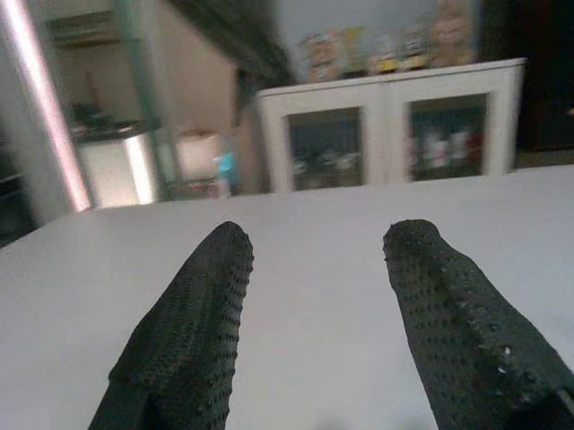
Query: Is the spot at pixel (x=406, y=256) nearer than 2 inches to the camera or not? Reply YES or NO.
Result: NO
Query: How much distance separates the camera from the spot at pixel (x=409, y=239) (inches)? Roughly is fine.
Result: 3 inches
Query: In this picture, how far from the camera is the spot at pixel (x=463, y=13) (inches)? Roughly is fine.
Result: 41 inches
Query: Which is closer to where the photo was taken from, the spot at pixel (x=420, y=271) or the spot at pixel (x=329, y=108)?
Result: The spot at pixel (x=420, y=271)
Query: I'm wondering how far the spot at pixel (x=463, y=17) is from the spot at pixel (x=420, y=271). Give it in inches. Roughly is fine.
Result: 48 inches
Query: Checking: how far is the spot at pixel (x=463, y=17) from my camera right now (inches)? Roughly is fine.
Result: 41 inches
Query: Tell me how far it is between the spot at pixel (x=409, y=239) and the spot at pixel (x=470, y=313). Give it in inches. Roughly is fine.
Result: 1 inch
Query: Based on this photo, what's the distance between the spot at pixel (x=463, y=13) and the spot at pixel (x=406, y=256) (inches)? Roughly is fine.
Result: 48 inches
